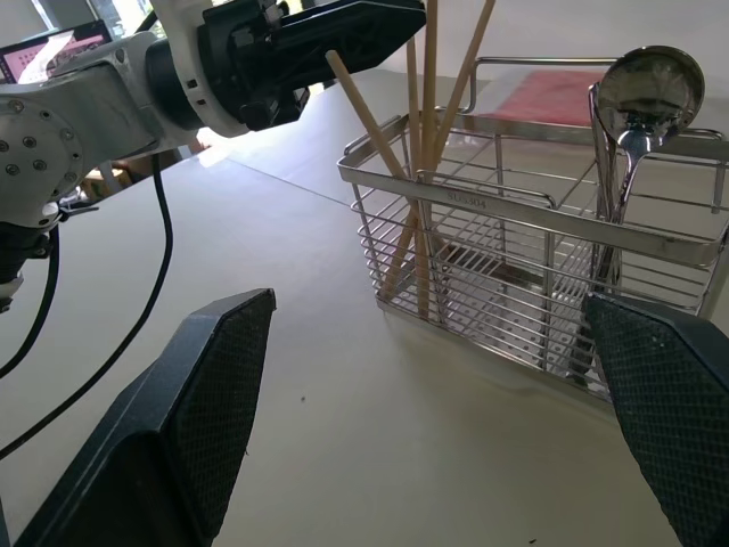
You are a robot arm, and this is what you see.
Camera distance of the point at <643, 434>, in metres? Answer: About 0.078 metres
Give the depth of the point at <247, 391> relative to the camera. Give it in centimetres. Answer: About 8.2 centimetres
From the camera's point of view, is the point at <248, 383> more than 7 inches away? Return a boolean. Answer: False
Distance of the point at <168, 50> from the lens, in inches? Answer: About 8.5 inches
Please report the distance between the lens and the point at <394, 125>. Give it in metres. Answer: About 0.309 metres
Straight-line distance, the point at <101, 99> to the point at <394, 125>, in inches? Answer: About 7.0 inches
